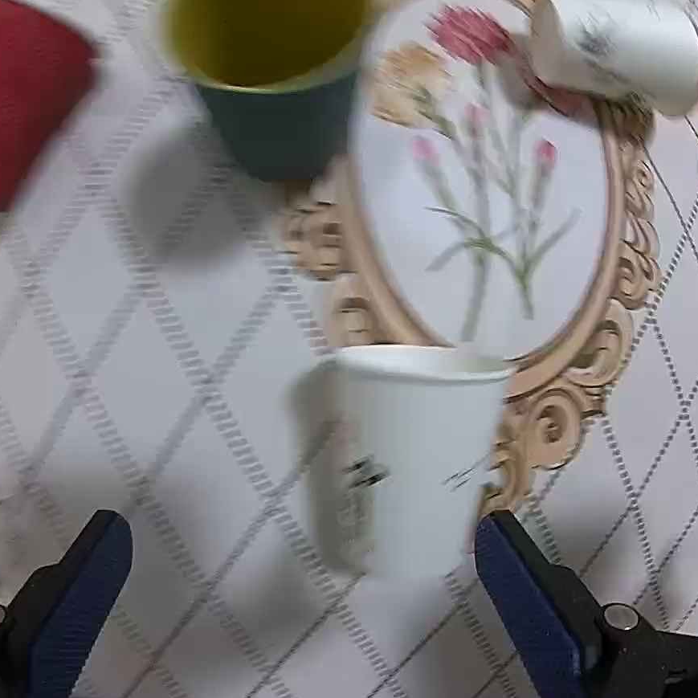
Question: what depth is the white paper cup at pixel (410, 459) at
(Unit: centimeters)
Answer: 18.6 cm

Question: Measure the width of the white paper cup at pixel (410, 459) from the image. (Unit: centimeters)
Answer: 6.2 cm

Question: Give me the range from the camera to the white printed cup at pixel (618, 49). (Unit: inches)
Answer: 6.9 in

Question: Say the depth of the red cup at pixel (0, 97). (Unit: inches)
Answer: 7.2 in

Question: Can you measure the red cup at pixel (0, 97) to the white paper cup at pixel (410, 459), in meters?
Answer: 0.256 m

